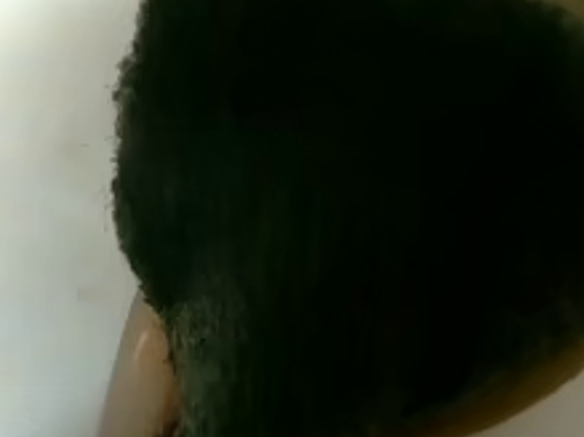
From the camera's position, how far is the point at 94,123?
0.10 m

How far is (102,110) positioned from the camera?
100 millimetres

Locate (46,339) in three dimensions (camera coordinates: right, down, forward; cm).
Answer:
(-3.0, 1.5, 10.4)

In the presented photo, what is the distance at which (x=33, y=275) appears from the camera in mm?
103

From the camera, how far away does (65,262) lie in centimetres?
10.2

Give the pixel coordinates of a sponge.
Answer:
(422, 198)

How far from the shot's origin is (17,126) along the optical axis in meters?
0.10

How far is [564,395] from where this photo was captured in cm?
10.3

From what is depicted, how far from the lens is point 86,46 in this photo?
0.326ft

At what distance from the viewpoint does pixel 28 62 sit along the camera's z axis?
0.10 m
